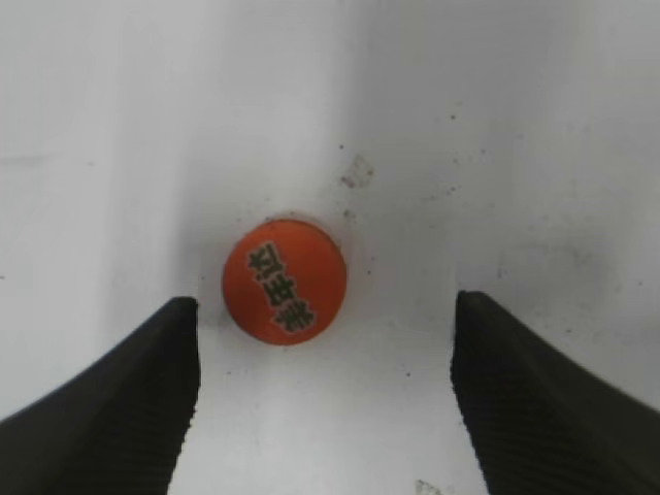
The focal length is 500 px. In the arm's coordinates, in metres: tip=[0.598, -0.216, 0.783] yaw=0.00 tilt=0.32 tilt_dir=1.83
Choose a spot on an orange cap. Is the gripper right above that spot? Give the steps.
Orange cap: pixel (284, 281)
Going straight down, the gripper lands at: (327, 334)
Error right in the image ≈ -0.009 m
Error up in the image ≈ 0.015 m
Image right, in the arm's axes = (cos(yaw), sin(yaw)) = (cos(0.00), sin(0.00)) = (1.000, 0.000)
Image up, in the arm's axes = (-sin(yaw), cos(yaw)) = (0.000, 1.000)
Move = error right × image right + error up × image up = -0.009 × (1.000, 0.000) + 0.015 × (0.000, 1.000) = (-0.009, 0.015) m
Goal = tip + move = (0.598, -0.216) + (-0.009, 0.015) = (0.589, -0.201) m
Length of the move = √((-0.009)² + 0.015²) = 0.017 m
Lined up (within 0.02 m)? 0.017 < 0.02, so yes
